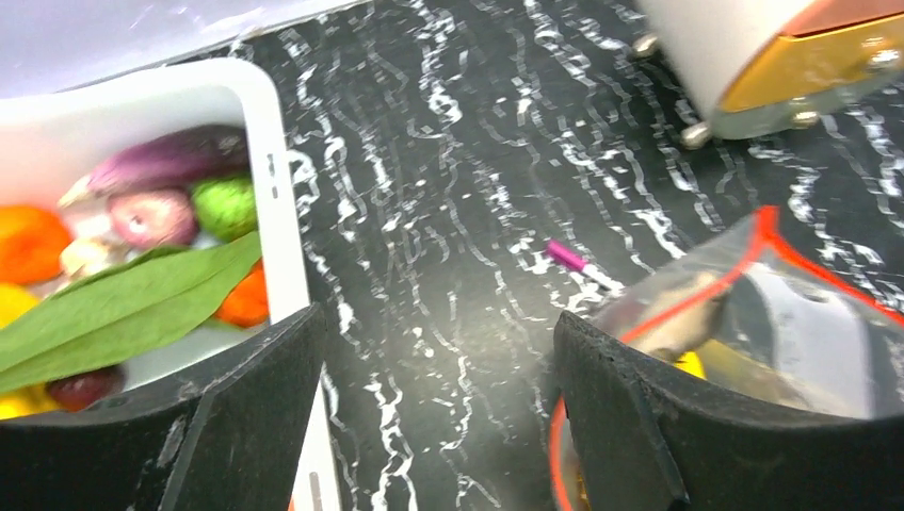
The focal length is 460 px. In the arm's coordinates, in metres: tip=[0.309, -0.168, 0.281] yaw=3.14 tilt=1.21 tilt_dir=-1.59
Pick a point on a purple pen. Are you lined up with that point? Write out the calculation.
Purple pen: pixel (567, 257)
Where the gripper would land, going straight down: (429, 383)
Gap right in the picture ≈ 0.130 m
Gap up in the picture ≈ 0.117 m
Picture right, in the arm's axes = (cos(yaw), sin(yaw)) = (cos(3.14), sin(3.14)) = (-1.000, 0.002)
Picture up, in the arm's axes = (-sin(yaw), cos(yaw)) = (-0.002, -1.000)
Move = gap right × picture right + gap up × picture up = 0.130 × (-1.000, 0.002) + 0.117 × (-0.002, -1.000) = (-0.130, -0.117) m
New position = tip + move = (0.309, -0.168) + (-0.130, -0.117) = (0.179, -0.285) m
Distance to move = √((-0.130)² + (-0.117)²) = 0.175 m
Lined up (within 0.02 m)? 0.175 ≥ 0.02, so no
